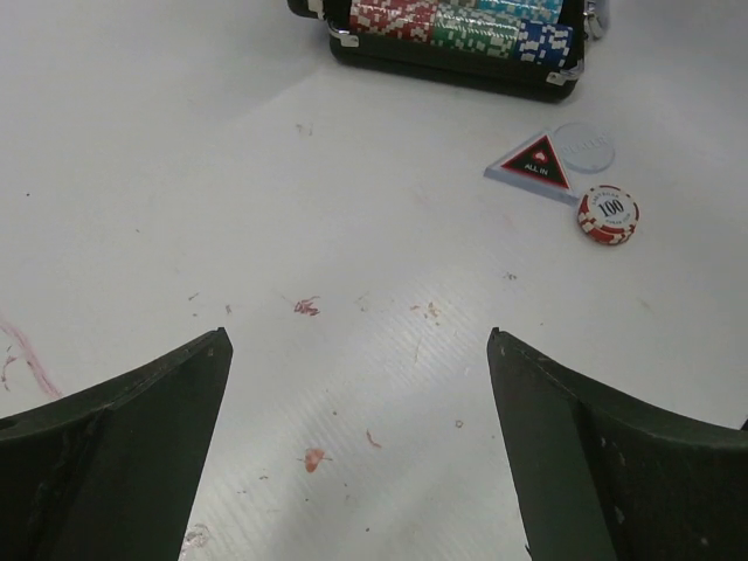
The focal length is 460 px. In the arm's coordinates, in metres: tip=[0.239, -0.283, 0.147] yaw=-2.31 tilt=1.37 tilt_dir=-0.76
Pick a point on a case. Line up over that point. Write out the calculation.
Case: pixel (372, 52)
Going straight down, the gripper lands at: (351, 425)
Offset right in the picture ≈ 0.010 m
Offset up in the picture ≈ 0.287 m
Picture right, in the arm's axes = (cos(yaw), sin(yaw)) = (cos(-2.31), sin(-2.31)) = (-0.674, -0.739)
Picture up, in the arm's axes = (-sin(yaw), cos(yaw)) = (0.739, -0.674)
Move = offset right × picture right + offset up × picture up = 0.010 × (-0.674, -0.739) + 0.287 × (0.739, -0.674) = (0.205, -0.201) m
New position = tip + move = (0.239, -0.283) + (0.205, -0.201) = (0.444, -0.484) m
Length of the move = √(0.205² + (-0.201)²) = 0.287 m
Already lined up (within 0.02 m)? 0.287 ≥ 0.02, so no
